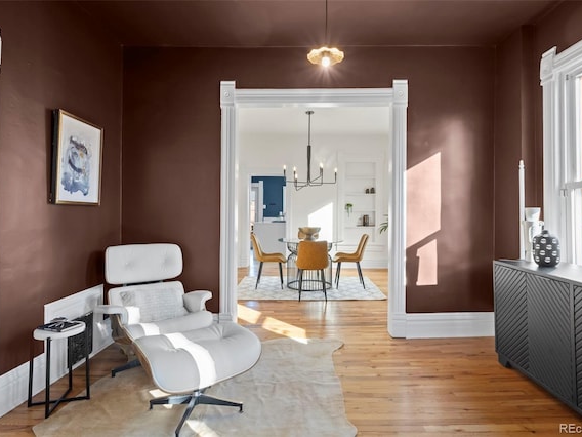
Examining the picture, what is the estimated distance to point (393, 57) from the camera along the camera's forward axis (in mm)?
3536

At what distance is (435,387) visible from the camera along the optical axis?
249cm

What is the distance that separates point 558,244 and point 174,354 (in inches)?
101

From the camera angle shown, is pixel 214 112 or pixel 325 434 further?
pixel 214 112

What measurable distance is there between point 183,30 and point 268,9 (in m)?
0.84

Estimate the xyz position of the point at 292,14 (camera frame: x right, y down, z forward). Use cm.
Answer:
(1, -165, 298)

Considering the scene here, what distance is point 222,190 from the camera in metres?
3.54

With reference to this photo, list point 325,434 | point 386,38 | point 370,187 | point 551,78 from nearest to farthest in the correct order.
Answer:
point 325,434 → point 551,78 → point 386,38 → point 370,187

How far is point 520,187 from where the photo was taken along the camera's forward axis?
9.43ft

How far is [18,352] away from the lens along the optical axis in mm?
2313

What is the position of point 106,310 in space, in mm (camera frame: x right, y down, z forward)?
(-1253, 622, 2519)

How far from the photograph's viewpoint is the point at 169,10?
2.95 metres

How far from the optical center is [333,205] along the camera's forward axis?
26.0 feet

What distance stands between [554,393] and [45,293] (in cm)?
334

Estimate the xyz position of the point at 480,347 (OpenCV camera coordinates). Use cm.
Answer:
(168, 114, 323)

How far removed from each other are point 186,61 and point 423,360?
11.2 ft

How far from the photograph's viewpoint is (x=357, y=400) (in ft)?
7.57

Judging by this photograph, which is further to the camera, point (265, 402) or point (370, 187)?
point (370, 187)

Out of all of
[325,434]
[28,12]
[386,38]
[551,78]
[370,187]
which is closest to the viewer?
[325,434]

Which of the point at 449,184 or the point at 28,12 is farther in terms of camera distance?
the point at 449,184

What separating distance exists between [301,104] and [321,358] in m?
2.31

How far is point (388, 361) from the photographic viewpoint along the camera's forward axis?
2.93 meters

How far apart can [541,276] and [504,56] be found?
2184mm
